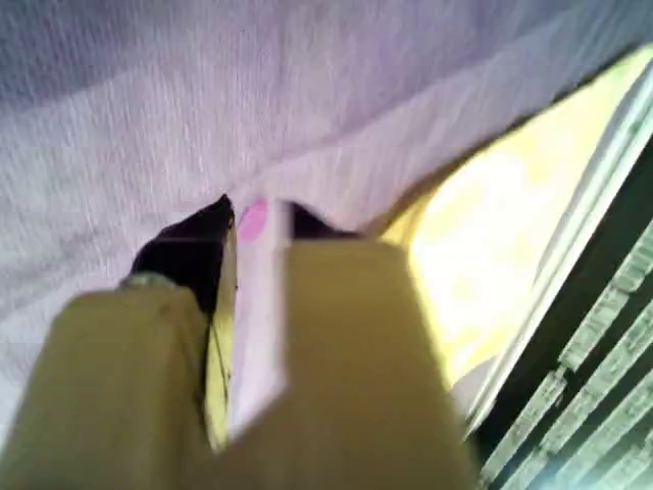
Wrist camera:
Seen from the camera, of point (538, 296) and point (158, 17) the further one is point (538, 296).
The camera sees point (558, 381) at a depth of 73.7 cm.
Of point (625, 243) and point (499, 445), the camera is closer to point (625, 243).
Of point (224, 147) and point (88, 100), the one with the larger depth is point (224, 147).
